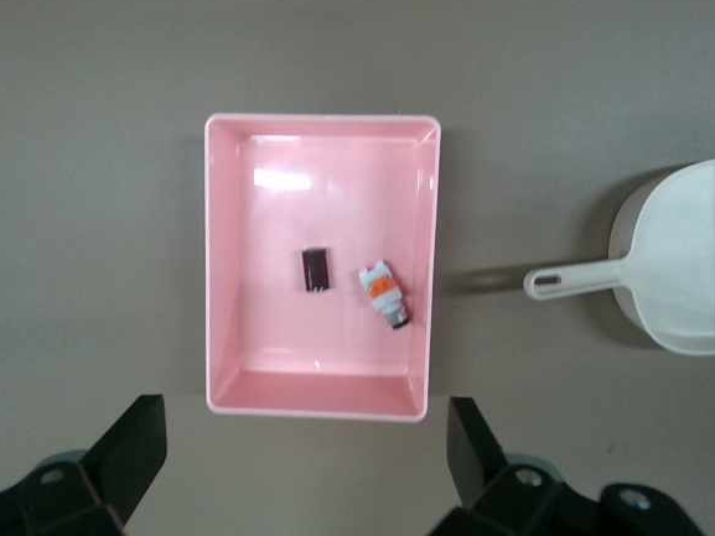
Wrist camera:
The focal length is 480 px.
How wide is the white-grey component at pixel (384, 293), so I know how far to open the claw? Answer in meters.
My estimate is 0.037 meters.
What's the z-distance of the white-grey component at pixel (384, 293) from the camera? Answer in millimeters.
About 581 millimeters from the camera.
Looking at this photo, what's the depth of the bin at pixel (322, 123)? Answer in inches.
Depth: 19.8 inches.
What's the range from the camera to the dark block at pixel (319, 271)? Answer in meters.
I'd estimate 0.592 meters.
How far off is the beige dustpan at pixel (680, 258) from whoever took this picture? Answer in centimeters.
Roughly 58.4 centimeters.
